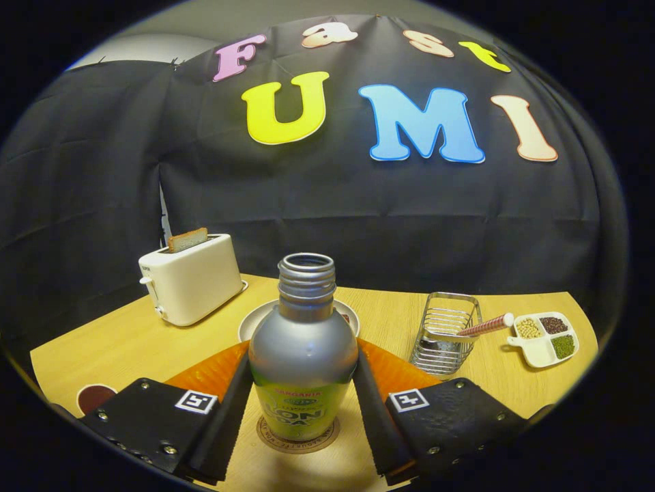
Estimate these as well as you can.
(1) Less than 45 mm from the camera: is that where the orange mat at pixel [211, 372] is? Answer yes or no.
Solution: no
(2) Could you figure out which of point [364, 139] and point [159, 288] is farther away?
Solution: point [364, 139]
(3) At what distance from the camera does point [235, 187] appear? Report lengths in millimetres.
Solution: 683 mm
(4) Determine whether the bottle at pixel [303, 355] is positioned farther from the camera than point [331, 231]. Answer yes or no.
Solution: no
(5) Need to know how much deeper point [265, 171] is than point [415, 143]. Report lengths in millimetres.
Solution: 148 mm
